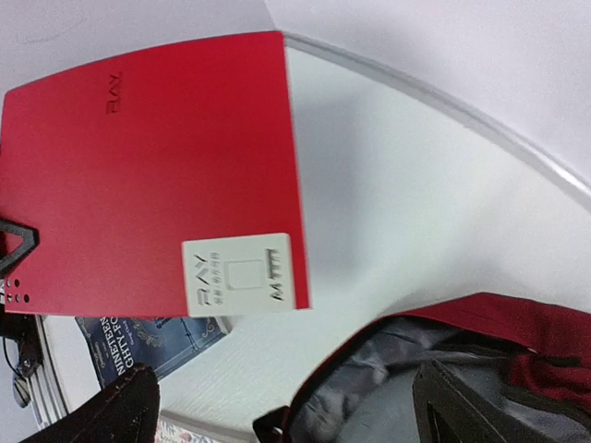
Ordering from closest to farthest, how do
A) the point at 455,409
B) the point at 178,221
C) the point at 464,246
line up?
the point at 455,409 < the point at 178,221 < the point at 464,246

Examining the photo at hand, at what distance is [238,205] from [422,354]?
20.3 cm

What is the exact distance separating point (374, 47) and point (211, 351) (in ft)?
1.592

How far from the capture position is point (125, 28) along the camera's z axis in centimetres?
45.2

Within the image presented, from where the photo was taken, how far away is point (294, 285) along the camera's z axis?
0.730 feet

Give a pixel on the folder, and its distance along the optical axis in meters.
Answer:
(148, 166), 0.230 meters

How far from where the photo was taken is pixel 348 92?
1.495ft

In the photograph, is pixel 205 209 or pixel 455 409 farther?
pixel 205 209

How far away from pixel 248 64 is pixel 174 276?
0.579 feet

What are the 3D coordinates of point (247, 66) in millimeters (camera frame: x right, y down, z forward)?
(-33, -125, 235)

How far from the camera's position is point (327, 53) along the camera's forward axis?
1.730 feet

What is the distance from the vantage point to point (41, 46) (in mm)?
365

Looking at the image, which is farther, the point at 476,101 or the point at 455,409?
the point at 476,101

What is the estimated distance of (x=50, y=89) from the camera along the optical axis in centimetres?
23.5

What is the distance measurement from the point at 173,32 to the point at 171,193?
476 mm

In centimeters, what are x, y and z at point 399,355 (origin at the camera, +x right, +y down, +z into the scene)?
(9.9, 12.0, 25.7)

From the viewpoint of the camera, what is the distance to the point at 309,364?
0.990 ft

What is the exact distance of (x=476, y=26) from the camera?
0.263 meters
